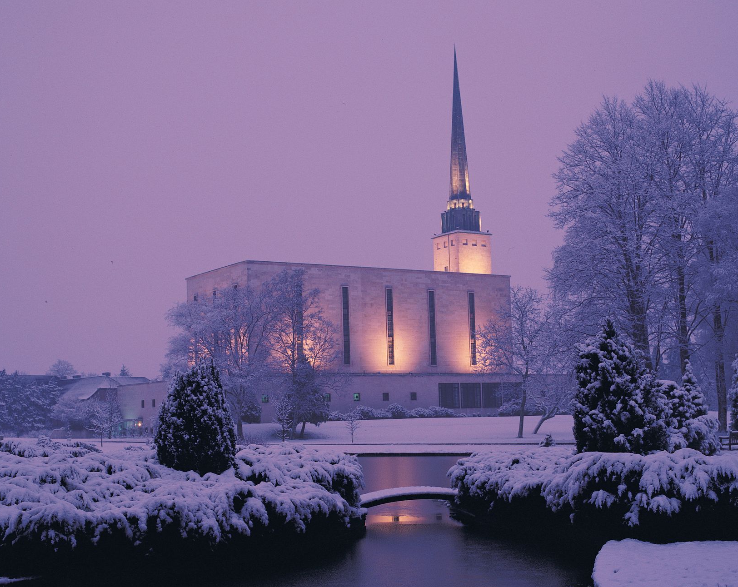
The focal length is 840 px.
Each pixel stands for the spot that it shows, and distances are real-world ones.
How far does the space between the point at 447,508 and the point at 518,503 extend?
3.79 meters

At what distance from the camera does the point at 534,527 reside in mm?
13761

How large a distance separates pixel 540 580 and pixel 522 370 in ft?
129

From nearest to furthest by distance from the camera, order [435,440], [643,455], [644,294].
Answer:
[643,455]
[644,294]
[435,440]

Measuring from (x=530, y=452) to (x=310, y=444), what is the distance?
96.6 ft

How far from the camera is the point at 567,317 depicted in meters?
32.8

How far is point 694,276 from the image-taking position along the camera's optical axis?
31658 millimetres

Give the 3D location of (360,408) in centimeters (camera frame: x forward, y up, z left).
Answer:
(6561, -898, 66)

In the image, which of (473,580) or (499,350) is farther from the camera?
(499,350)

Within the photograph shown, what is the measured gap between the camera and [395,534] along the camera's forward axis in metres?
14.1

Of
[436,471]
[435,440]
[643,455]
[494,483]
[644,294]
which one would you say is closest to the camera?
[643,455]

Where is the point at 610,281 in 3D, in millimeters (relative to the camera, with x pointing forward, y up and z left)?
(31458, 467, -9050)

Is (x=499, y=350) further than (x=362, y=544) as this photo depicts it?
Yes

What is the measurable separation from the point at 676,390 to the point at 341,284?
206ft

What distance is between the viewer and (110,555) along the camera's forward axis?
1049 centimetres

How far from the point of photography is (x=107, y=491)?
11.3 metres

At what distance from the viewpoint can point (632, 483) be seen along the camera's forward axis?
1163 centimetres

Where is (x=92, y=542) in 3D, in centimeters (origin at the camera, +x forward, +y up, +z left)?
(1025, -305, 339)

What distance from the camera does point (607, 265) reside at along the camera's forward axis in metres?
31.2

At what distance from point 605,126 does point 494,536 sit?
2319 centimetres

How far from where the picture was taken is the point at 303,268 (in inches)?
2920

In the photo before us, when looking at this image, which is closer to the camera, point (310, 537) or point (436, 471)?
point (310, 537)

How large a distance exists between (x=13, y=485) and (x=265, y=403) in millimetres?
56534
